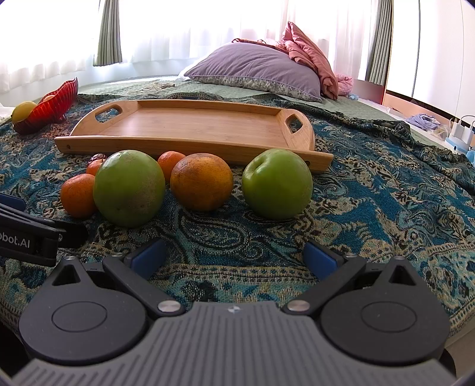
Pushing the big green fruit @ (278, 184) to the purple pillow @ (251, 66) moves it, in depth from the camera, farther
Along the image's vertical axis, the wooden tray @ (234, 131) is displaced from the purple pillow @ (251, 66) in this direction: down.
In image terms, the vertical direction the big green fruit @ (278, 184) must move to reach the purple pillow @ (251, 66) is up.
